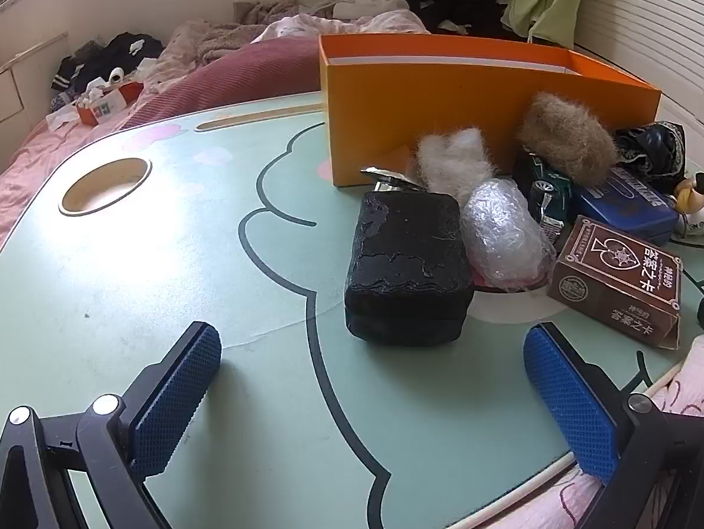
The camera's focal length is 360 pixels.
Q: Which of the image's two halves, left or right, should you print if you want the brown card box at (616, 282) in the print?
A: Right.
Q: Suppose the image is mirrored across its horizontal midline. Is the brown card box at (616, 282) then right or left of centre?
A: Right.
